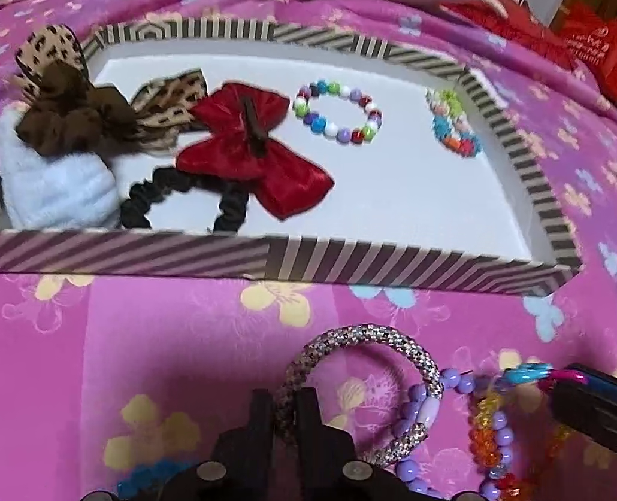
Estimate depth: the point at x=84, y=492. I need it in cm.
10.2 centimeters
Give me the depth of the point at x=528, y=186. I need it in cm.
22.9 centimeters
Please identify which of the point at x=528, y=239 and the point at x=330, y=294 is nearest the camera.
the point at x=330, y=294
